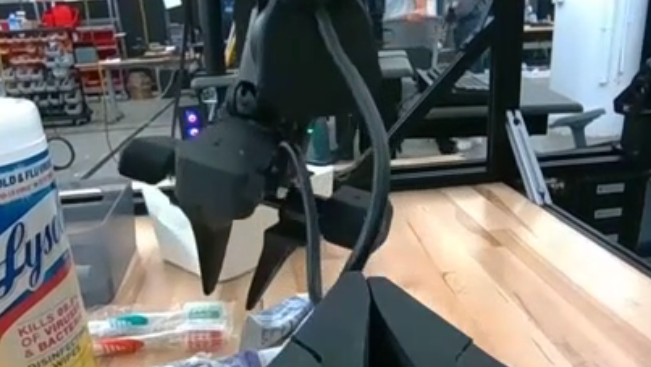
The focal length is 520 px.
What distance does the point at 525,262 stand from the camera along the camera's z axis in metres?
0.537

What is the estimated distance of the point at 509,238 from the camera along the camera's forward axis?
59.3 cm

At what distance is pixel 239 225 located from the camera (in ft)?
1.687

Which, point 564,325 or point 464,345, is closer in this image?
point 464,345

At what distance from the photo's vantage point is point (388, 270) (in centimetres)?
53.7

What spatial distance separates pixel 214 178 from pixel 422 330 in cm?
20.7

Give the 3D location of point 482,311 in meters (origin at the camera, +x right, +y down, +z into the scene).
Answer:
(0.137, 0.112, 0.457)

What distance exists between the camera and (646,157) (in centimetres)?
80.8

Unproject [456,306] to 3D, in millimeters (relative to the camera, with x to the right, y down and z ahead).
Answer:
(117, 111, 467)

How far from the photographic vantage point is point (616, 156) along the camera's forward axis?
81.5 cm

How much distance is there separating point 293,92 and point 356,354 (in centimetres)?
21.0

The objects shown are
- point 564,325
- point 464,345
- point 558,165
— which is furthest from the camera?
point 558,165

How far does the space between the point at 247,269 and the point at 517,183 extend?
1.493 ft

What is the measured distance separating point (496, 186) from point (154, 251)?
47.7cm

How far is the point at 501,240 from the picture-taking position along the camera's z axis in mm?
589

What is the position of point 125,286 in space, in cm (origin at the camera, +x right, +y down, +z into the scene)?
(-20.7, 10.7, 53.1)

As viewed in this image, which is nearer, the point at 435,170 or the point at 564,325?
the point at 564,325

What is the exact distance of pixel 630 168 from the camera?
31.83 inches

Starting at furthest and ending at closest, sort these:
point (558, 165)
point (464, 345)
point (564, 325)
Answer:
point (558, 165) > point (564, 325) > point (464, 345)

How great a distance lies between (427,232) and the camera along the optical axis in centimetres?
61.9

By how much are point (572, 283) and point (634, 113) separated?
43.7cm

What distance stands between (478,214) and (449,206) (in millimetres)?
43
